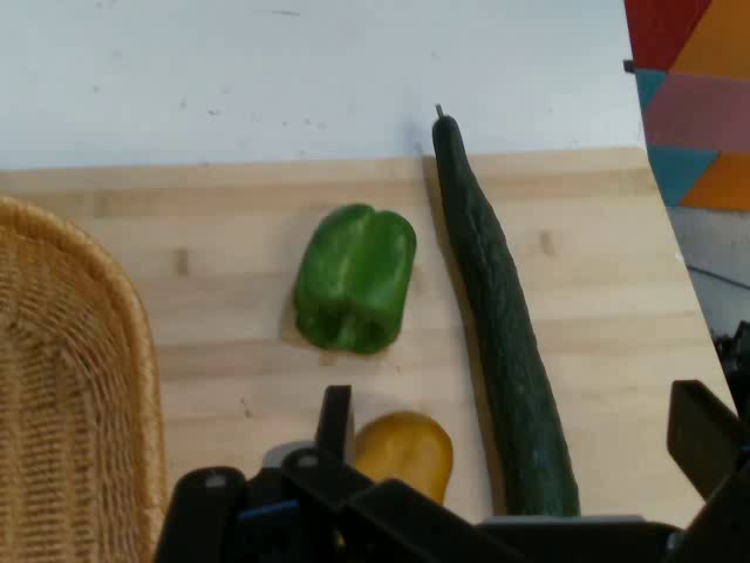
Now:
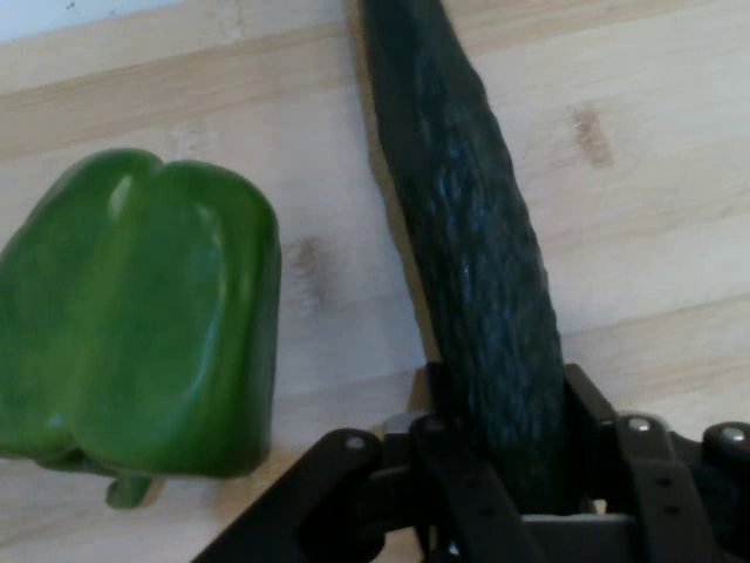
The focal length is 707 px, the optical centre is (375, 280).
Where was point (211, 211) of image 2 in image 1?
[401, 228]
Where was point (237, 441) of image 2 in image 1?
[400, 315]
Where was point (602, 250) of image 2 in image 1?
[549, 290]
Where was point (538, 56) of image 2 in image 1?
[525, 206]
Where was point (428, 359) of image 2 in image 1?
[466, 324]
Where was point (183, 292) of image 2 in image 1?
[390, 253]
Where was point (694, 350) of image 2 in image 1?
[587, 336]
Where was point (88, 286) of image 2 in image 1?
[354, 246]
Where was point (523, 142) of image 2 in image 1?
[516, 240]
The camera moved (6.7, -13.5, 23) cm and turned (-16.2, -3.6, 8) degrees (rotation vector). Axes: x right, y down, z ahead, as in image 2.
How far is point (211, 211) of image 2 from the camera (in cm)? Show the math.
Same point in image 1: (401, 228)
Lens distortion: small
Without the rotation = (401, 228) rotated by (16.2, 3.6, -8) degrees = (426, 10)
Shift in x = 426 - 211 = 215 px
Pixels from centre = 426 - 375 = 51 px
Depth = (focal length * move right - pixels from centre * move ahead) / shift = (707 * 6.7 - 51 * 23) / 215 = (4736.9 - 1173) / 215 = 3563.9 / 215 = 16.6 cm
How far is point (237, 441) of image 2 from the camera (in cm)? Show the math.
Same point in image 1: (400, 315)
Lens distortion: small
Without the rotation = (400, 315) rotated by (16.2, 3.6, -8) degrees = (437, 105)
Shift in y = 105 - 441 = -336 px
Pixels from centre = 105 - 280 = -175 px
Depth = (focal length * move down - pixels from centre * move ahead) / shift = (707 * (-13.5) - (-175) * 23) / (-336) = (-9544.5 - (-4025)) / (-336) = -5519.5 / (-336) = 16.4 cm
